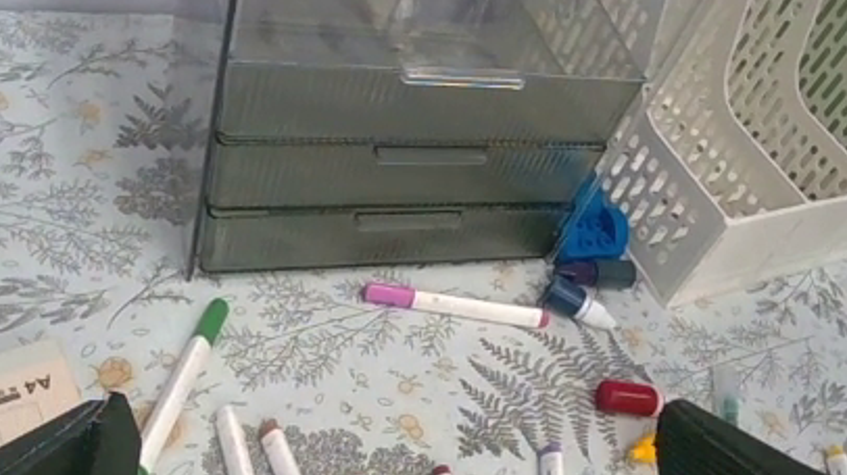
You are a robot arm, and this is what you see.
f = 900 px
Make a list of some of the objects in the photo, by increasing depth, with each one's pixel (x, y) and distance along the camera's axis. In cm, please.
marker pen: [195, 355]; 49.3 cm
red marker cap: [633, 398]; 55.5 cm
marker pen: [378, 292]; 56.2 cm
marker pen: [562, 296]; 59.5 cm
blue plastic object: [597, 230]; 63.3 cm

